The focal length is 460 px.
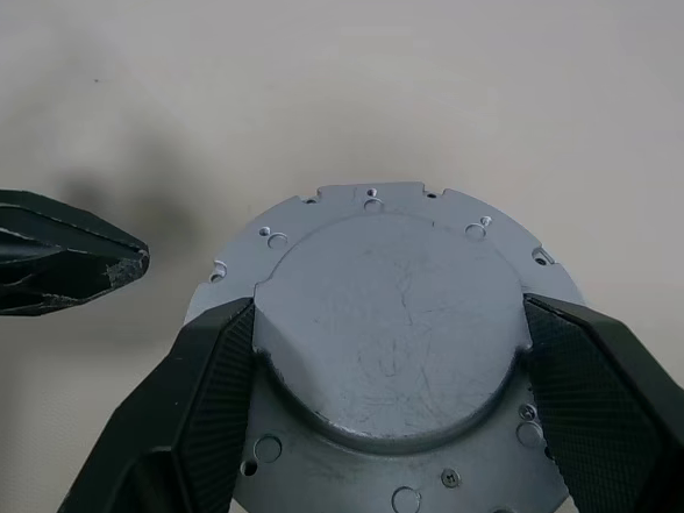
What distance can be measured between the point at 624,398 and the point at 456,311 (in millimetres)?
35

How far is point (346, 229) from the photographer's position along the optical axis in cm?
10.6

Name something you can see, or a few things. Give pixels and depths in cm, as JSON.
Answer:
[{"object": "lid", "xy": [390, 330], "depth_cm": 9.2}]

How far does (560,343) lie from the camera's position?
0.265ft

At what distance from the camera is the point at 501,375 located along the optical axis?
87 millimetres

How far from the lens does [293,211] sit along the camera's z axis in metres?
0.116

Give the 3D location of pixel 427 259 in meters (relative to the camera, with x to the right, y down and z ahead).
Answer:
(0.019, 0.001, 0.102)

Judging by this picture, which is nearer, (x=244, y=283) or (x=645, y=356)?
(x=645, y=356)

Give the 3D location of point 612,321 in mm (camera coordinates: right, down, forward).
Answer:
(45, 11, 77)

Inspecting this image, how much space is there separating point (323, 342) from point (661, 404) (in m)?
0.055

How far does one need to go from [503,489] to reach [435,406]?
18mm

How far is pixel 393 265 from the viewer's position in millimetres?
101

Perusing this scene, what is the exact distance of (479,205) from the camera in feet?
0.386

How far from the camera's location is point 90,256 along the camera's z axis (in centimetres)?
10.9

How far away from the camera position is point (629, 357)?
68 millimetres

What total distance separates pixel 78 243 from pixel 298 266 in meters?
0.055
